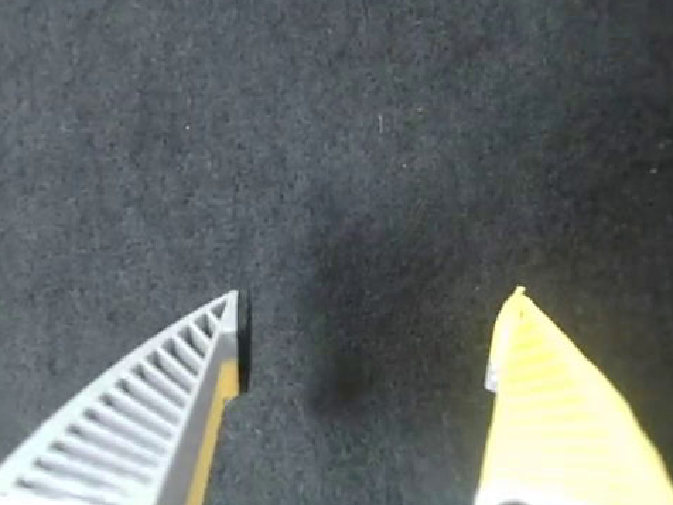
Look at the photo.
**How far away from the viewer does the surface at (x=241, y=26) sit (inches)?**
Looks like 5.9in.

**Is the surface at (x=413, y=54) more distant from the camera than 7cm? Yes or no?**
yes

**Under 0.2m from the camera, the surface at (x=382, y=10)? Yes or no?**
yes

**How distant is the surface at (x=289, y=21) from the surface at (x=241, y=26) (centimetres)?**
Close to 1.2cm.

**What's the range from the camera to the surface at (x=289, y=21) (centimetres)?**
14.9cm, roughly.

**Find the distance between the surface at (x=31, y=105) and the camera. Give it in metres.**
The depth is 0.153m.

